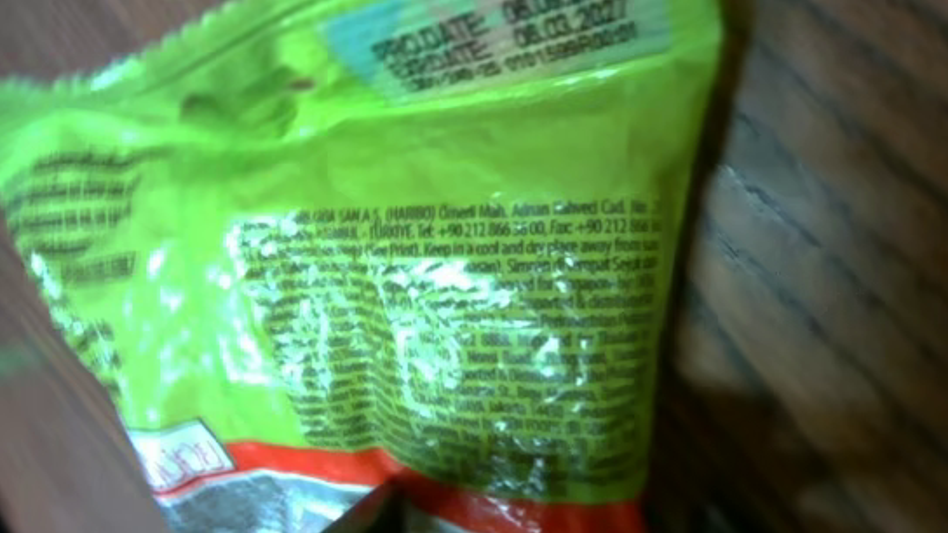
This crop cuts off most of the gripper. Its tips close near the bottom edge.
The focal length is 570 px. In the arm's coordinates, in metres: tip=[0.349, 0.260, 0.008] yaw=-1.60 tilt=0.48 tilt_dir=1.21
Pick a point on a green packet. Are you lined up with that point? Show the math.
Green packet: pixel (344, 202)
Spot straight below the gripper: (544, 514)
Gap right in the picture ≈ -0.027 m
Gap up in the picture ≈ 0.051 m
Picture right, in the arm's axes = (cos(yaw), sin(yaw)) = (cos(-1.60), sin(-1.60)) = (-0.029, -1.000)
Picture up, in the arm's axes = (-sin(yaw), cos(yaw)) = (1.000, -0.029)
Move = gap right × picture right + gap up × picture up = -0.027 × (-0.029, -1.000) + 0.051 × (1.000, -0.029) = (0.052, 0.026) m
New position = tip + move = (0.349, 0.260) + (0.052, 0.026) = (0.401, 0.286) m
Distance to move = √(0.052² + 0.026²) = 0.058 m
Lined up (within 0.02 m)? 0.058 ≥ 0.02, so no
